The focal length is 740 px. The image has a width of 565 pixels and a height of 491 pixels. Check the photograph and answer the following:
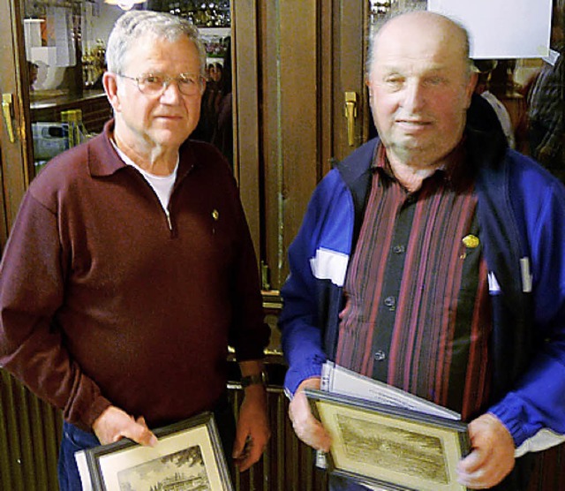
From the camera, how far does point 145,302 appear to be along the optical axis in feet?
4.66

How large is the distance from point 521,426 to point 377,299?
1.09 ft

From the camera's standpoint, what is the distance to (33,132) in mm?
2105

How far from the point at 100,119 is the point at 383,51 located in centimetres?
99

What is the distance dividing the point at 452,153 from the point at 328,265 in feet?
1.05

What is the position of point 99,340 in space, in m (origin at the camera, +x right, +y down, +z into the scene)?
(-0.35, 0.18, 1.43)

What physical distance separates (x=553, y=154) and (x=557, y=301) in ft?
2.14

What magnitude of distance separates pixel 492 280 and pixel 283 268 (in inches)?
32.4

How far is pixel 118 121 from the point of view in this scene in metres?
1.45

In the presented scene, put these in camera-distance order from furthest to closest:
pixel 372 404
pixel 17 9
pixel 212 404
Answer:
pixel 17 9 → pixel 212 404 → pixel 372 404

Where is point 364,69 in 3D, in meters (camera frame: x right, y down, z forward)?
(0.20, -0.44, 1.85)

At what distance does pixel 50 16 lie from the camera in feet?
6.73

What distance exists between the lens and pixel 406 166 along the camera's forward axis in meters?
1.40

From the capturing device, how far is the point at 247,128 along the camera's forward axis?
6.41 feet

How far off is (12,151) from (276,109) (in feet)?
2.52

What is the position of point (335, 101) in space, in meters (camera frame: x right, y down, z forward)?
(0.13, -0.36, 1.89)

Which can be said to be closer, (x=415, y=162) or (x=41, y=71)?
(x=415, y=162)

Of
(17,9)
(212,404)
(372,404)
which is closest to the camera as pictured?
(372,404)

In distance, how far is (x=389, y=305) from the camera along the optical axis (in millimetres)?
1370

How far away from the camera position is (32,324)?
4.59 feet

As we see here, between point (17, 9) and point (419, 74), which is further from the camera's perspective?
point (17, 9)

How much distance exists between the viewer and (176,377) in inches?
58.1

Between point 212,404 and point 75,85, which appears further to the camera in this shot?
point 75,85
